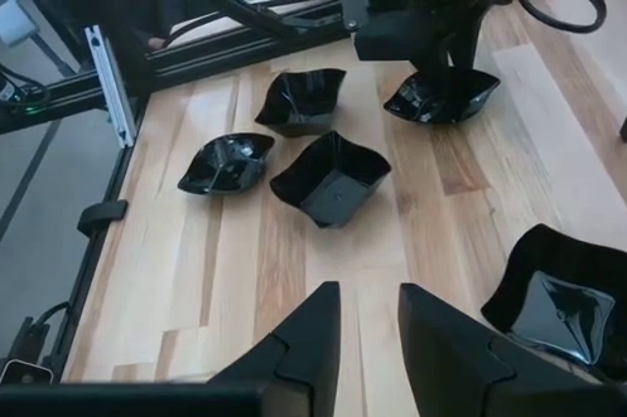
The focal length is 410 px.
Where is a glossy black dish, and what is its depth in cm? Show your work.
Position in the image: (573, 302)
Endpoints: (553, 354), (602, 246)
Size in the image = sqrt((602 - 553)**2 + (354 - 246)**2) = 119 px
Physical size ~ 7.9 cm
Distance from the camera = focal length * physical size / size in the image = 410 * 7.9 / 119 = 27.2 cm
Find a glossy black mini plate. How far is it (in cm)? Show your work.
Position in the image: (298, 108)
Endpoints: (268, 90), (335, 109)
Size in the image = sqrt((335 - 268)**2 + (109 - 90)**2) = 70 px
Physical size ~ 7.9 cm
Distance from the camera = focal length * physical size / size in the image = 410 * 7.9 / 70 = 46.3 cm
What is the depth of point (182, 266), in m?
0.399
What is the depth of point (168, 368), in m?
0.342
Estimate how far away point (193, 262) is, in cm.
39.8
